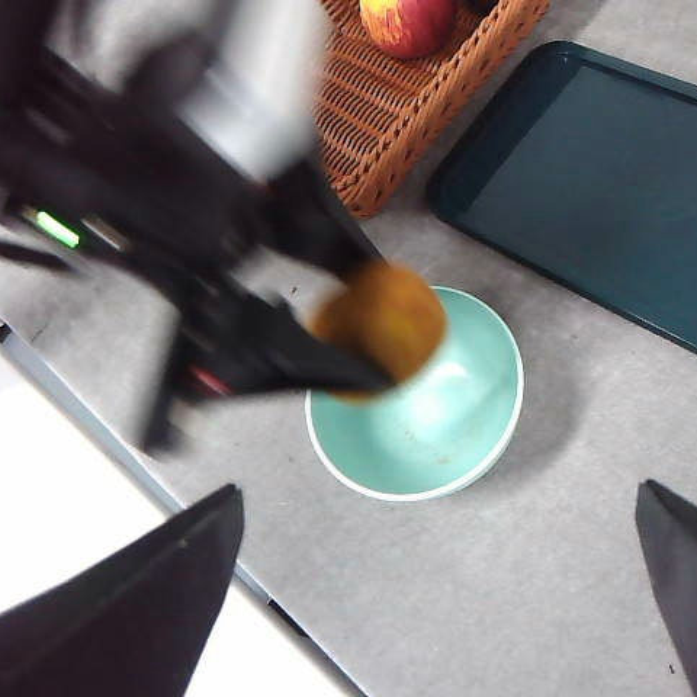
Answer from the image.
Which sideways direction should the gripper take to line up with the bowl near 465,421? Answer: right
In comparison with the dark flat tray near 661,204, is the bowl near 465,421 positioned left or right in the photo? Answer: left
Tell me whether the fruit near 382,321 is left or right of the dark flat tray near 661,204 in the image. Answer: left
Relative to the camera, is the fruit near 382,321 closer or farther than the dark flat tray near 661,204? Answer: closer
